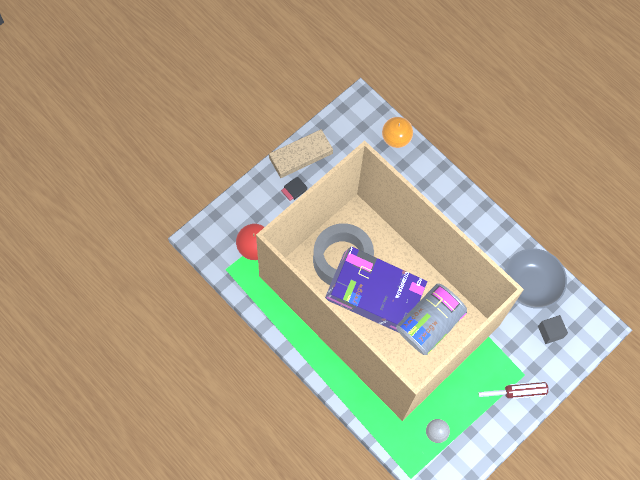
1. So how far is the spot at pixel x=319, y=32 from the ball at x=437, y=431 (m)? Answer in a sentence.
They're about 1.44 metres apart.
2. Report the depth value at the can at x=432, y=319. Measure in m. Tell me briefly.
1.83 metres or so.
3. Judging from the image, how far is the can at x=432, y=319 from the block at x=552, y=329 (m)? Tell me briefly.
Approximately 0.27 metres.
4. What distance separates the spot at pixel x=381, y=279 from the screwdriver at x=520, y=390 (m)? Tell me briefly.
~0.32 metres
